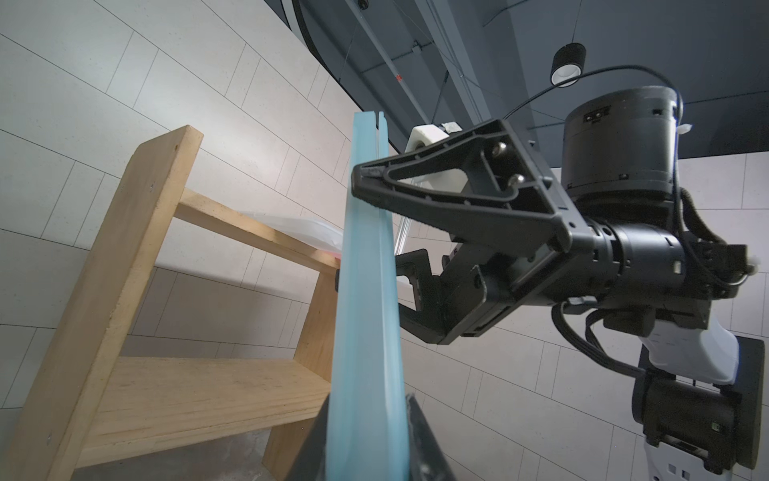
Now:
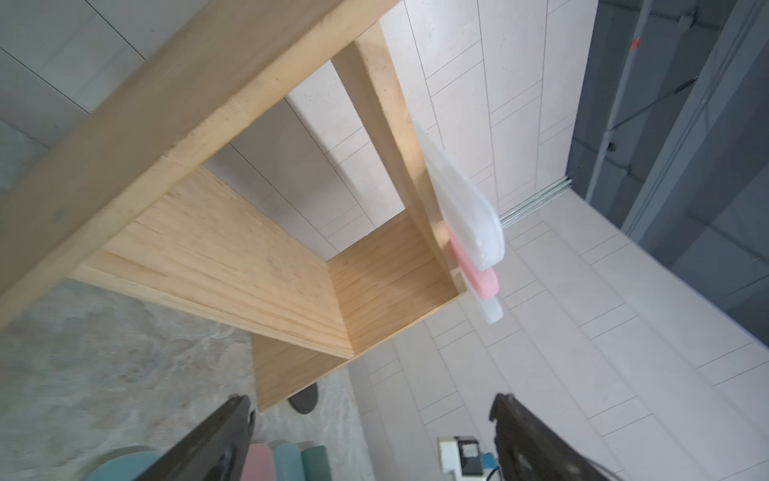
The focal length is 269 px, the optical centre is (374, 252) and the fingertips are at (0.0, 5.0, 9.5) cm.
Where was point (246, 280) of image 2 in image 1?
[221, 401]
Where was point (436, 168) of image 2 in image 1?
[279, 225]
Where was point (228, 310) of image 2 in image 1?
[215, 423]
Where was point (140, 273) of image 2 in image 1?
[130, 434]
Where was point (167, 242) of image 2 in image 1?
[140, 410]
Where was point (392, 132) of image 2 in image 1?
[242, 228]
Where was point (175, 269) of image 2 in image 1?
[156, 421]
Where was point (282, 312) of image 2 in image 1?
[266, 404]
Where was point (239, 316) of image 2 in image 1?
[227, 423]
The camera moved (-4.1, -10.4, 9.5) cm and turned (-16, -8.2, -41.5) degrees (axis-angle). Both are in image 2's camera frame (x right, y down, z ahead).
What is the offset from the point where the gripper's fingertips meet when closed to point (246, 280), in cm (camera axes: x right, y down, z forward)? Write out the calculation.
Same point in image 1: (221, 401)
Lens distortion: small, but non-square pixels can throw off triangulation
Estimated depth ≈ 30.5 cm
Right of the camera ≈ -14.4 cm
Down from the camera ≈ 2.9 cm
From the fingertips = (right, down, depth) - fingertips = (-14.4, 2.9, 30.5) - (0.0, 5.0, 9.5) = (-14.4, -2.1, 21.0) cm
Would the fingertips close on that exact spot? no
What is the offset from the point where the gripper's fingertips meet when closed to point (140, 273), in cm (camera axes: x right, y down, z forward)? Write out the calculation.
Same point in image 1: (130, 434)
Lens distortion: small, but non-square pixels can throw off triangulation
Estimated depth ≈ 19.8 cm
Right of the camera = (x - centre x) * depth / focal length = (140 - 374) * 19.8 / 269 = -17.2 cm
Down from the camera = (y - centre y) * depth / focal length = (273 - 252) * 19.8 / 269 = 1.5 cm
From the fingertips = (right, down, depth) - fingertips = (-17.2, 1.5, 19.8) - (0.0, 5.0, 9.5) = (-17.2, -3.5, 10.3) cm
Would the fingertips close on that exact spot? no
